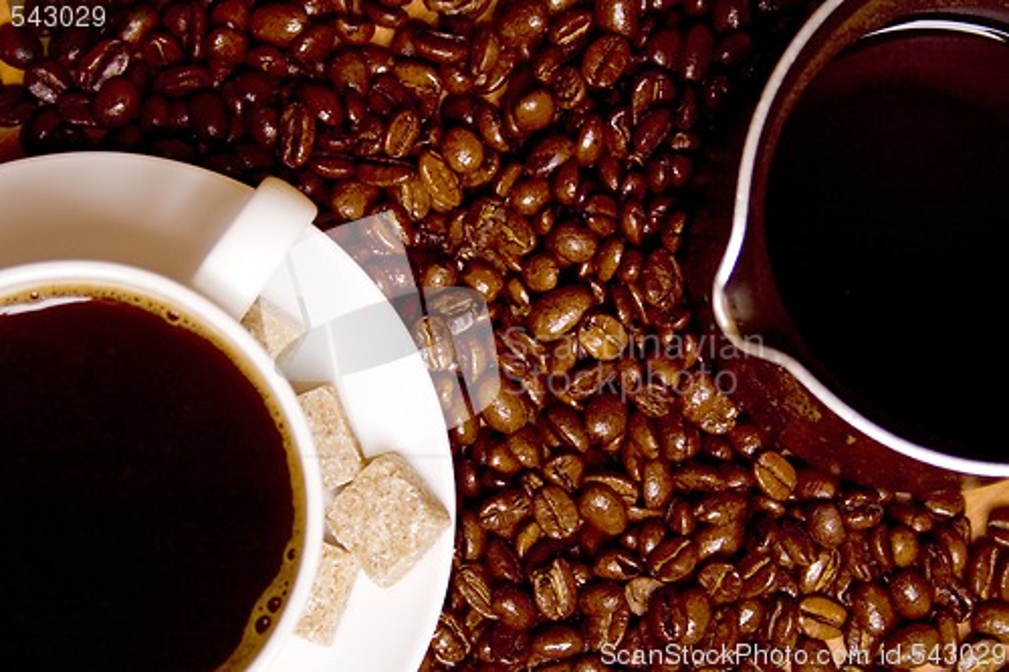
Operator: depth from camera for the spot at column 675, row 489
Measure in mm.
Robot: Seen from the camera, the spot at column 675, row 489 lies at a depth of 309 mm.
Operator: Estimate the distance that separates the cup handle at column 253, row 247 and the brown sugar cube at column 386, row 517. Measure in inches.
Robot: Between the cup handle at column 253, row 247 and the brown sugar cube at column 386, row 517, the distance is 2.1 in.
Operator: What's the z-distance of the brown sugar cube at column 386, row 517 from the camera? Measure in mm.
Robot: From the viewpoint of this photo, the brown sugar cube at column 386, row 517 is 270 mm away.
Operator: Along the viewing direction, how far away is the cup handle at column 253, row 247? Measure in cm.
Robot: From the viewpoint of this photo, the cup handle at column 253, row 247 is 24.5 cm away.
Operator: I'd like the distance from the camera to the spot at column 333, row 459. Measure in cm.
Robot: The range from the camera to the spot at column 333, row 459 is 27.2 cm.
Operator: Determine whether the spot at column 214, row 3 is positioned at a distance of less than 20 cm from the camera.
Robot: No
